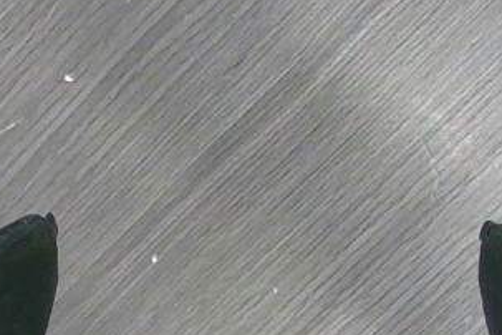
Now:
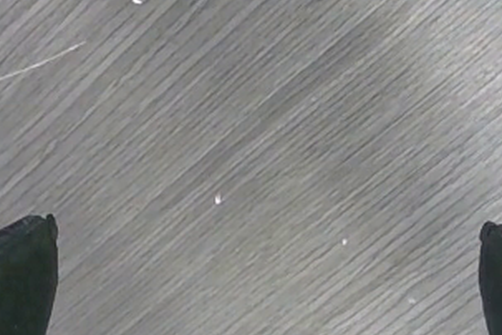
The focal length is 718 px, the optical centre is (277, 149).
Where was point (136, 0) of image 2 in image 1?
[68, 78]
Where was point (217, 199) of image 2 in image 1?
[154, 258]
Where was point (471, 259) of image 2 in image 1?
[394, 297]
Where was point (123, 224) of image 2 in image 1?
[66, 289]
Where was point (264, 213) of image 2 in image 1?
[198, 268]
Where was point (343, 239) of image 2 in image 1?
[274, 287]
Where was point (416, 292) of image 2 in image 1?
[347, 333]
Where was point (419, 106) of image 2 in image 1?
[334, 158]
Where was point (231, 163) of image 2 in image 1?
[164, 223]
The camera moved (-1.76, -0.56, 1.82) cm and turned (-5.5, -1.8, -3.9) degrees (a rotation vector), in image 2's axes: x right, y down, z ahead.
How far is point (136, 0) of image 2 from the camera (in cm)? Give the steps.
Match in image 1: (68, 78)
Lens distortion: small
Without the rotation = (68, 78) rotated by (5.5, 1.8, 3.9) degrees = (97, -5)
Disparity in x = 97 - 136 = -39 px
Pixels from centre = 97 - 277 = -180 px
Depth = (focal length × move right - pixels from centre × move ahead) / disparity = (718 × (-1.76) - (-180) × 1.82) / (-39) = (-1263.68 - (-327.6)) / (-39) = -936.08 / (-39) = 24.0 cm
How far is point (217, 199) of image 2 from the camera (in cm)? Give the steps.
Match in image 1: (154, 258)
Lens distortion: small
Without the rotation = (154, 258) rotated by (5.5, 1.8, 3.9) degrees = (173, 180)
Disparity in x = 173 - 217 = -44 px
Pixels from centre = 173 - 277 = -104 px
Depth = (focal length × move right - pixels from centre × move ahead) / disparity = (718 × (-1.76) - (-104) × 1.82) / (-44) = (-1263.68 - (-189.28)) / (-44) = -1074.4 / (-44) = 24.4 cm
